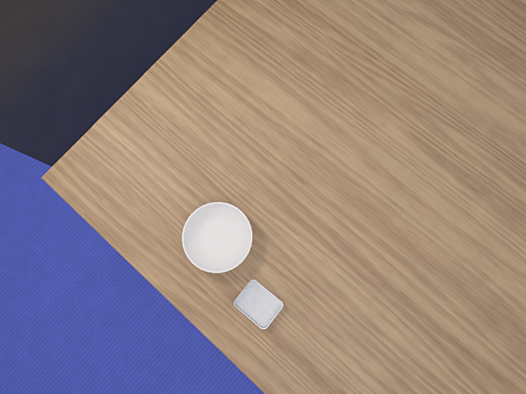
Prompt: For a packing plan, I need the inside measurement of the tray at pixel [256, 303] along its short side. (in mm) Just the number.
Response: 59

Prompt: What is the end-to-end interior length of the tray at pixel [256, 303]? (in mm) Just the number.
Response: 76

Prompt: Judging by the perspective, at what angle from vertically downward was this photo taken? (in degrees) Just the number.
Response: 11

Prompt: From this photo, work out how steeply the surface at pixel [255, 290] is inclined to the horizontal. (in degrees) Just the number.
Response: 0

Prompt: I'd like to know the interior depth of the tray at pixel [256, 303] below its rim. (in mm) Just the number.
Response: 9

